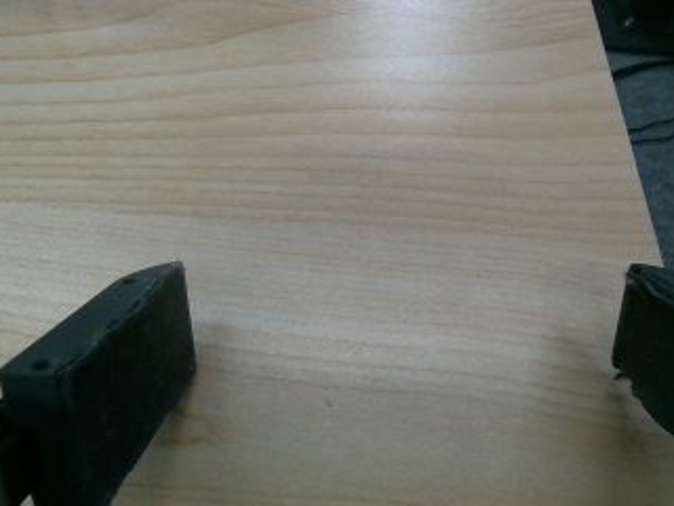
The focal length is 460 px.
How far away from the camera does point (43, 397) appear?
0.056m

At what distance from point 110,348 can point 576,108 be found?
138mm

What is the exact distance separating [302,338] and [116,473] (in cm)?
4.6

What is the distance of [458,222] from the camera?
0.117 meters

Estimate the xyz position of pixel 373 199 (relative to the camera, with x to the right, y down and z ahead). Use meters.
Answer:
(0.010, -0.014, 0.121)

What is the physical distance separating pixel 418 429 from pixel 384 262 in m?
0.039

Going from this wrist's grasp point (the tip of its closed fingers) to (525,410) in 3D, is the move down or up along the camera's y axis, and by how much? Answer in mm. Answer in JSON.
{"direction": "down", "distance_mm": 27}

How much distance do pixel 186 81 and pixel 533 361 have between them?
0.125 meters

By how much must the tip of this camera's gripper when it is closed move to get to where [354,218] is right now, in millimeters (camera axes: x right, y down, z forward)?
(-11, -15, 6)

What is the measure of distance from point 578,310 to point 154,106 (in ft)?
0.419

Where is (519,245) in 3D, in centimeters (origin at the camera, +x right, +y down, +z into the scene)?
(4.6, -0.2, 11.4)

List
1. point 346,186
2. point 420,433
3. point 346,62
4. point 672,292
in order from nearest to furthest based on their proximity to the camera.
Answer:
point 672,292 < point 420,433 < point 346,186 < point 346,62

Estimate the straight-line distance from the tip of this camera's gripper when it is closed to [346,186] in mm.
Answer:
29

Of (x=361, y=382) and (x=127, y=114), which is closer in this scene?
(x=361, y=382)

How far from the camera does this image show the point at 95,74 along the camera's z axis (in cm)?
14.2

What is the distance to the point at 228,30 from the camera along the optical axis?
152 millimetres

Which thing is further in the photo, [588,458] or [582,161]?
[582,161]

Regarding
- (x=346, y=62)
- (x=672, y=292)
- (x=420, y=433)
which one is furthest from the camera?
(x=346, y=62)

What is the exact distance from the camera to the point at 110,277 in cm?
11.1

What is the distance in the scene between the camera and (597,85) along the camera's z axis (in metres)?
0.140

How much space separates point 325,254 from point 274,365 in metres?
0.029

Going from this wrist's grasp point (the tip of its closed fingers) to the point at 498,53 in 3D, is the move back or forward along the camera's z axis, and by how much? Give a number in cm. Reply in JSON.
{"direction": "forward", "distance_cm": 3.5}

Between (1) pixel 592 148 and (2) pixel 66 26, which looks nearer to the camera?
(1) pixel 592 148

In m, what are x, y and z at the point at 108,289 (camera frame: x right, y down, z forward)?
(-0.037, 0.006, 0.076)

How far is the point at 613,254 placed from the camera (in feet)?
0.367

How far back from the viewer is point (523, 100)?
13.7cm

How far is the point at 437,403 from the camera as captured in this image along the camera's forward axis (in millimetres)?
96
